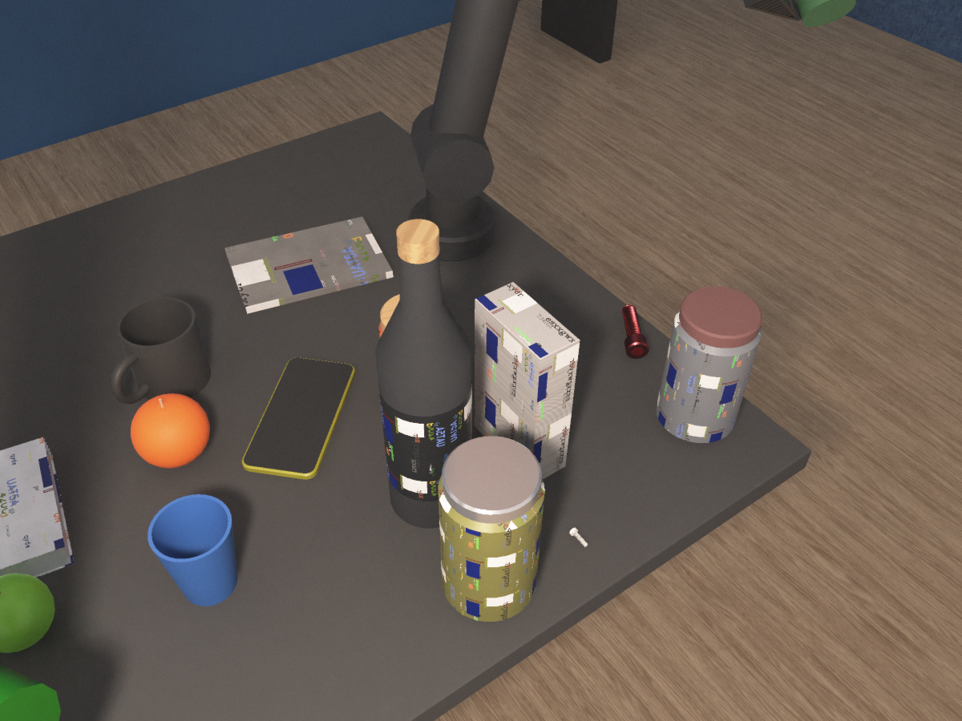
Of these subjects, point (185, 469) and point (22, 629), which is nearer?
point (22, 629)

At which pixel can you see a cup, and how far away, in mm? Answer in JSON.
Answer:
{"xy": [193, 537], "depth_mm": 763}

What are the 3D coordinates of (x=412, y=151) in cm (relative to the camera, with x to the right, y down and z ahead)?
(-9.7, -29.7, 127.8)

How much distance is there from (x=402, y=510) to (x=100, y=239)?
0.58 meters

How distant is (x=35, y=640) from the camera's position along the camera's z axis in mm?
713

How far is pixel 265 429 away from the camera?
2.913 ft

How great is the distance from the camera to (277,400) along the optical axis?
36.09 inches

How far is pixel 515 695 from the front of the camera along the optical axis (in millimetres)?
1643

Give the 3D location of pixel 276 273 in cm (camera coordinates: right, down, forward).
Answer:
(-24.1, -10.2, 106.2)

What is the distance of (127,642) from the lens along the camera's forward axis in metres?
0.73

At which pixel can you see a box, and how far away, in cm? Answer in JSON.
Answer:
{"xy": [524, 374], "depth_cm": 76.7}

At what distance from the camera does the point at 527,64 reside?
344.0 centimetres

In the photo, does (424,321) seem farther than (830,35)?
No

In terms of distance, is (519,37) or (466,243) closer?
(466,243)

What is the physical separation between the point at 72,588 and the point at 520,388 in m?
0.42

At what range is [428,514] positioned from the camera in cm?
80.1

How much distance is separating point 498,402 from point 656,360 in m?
0.23

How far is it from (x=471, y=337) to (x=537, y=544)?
1.124 ft

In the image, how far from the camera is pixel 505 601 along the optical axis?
0.72m
